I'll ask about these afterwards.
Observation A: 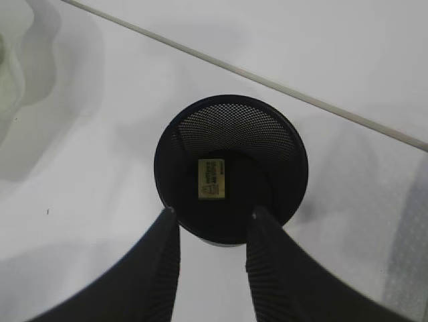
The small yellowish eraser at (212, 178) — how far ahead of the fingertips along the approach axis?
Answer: 12.9 cm
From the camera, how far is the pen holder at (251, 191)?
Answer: 26.9 cm
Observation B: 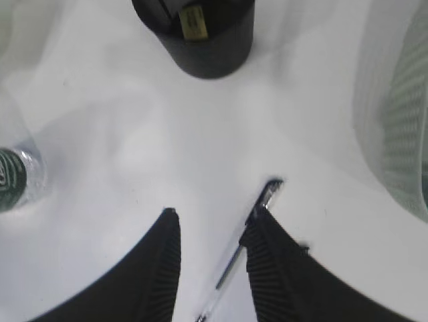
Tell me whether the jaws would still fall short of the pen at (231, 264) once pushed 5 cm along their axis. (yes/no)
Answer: yes
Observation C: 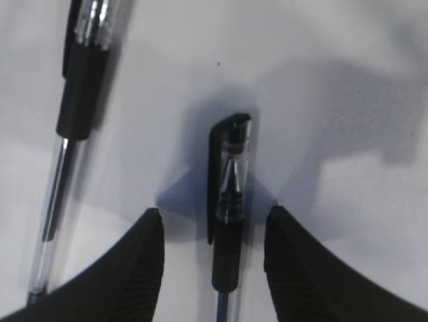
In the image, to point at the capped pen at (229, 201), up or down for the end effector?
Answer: up
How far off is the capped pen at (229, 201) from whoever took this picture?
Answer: 11.0 cm
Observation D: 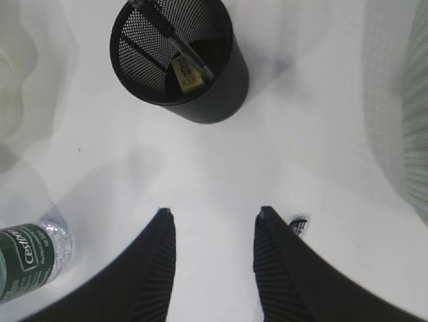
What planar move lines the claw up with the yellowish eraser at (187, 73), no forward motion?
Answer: 1.8 cm to the left, then 1.1 cm up
